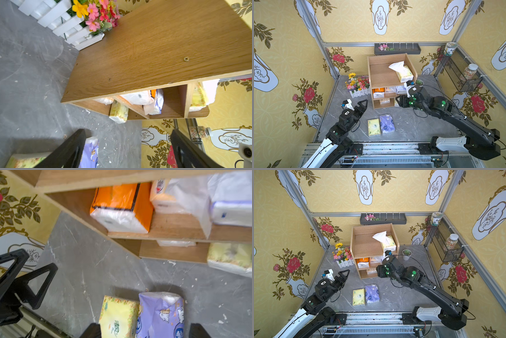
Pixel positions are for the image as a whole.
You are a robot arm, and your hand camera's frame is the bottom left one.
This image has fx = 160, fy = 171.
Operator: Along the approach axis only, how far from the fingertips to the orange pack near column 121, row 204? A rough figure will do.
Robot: 18 cm.
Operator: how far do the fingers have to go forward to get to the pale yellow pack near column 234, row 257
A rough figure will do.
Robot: 21 cm.
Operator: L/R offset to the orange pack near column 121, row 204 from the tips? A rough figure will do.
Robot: Left by 3 cm.
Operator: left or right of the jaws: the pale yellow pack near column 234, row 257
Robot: Right.
